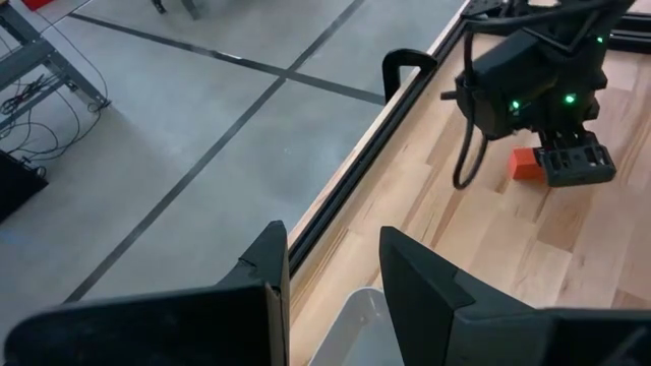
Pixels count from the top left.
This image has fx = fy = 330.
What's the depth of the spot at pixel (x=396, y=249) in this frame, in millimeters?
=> 86 millimeters.
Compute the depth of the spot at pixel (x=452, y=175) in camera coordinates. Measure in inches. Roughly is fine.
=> 19 inches.
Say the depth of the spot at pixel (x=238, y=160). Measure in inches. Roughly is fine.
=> 73 inches.
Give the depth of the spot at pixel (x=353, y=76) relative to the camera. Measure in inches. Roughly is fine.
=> 81 inches.
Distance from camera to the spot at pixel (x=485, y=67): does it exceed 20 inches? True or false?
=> False.
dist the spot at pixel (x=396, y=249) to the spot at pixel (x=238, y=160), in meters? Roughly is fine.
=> 1.86 meters.
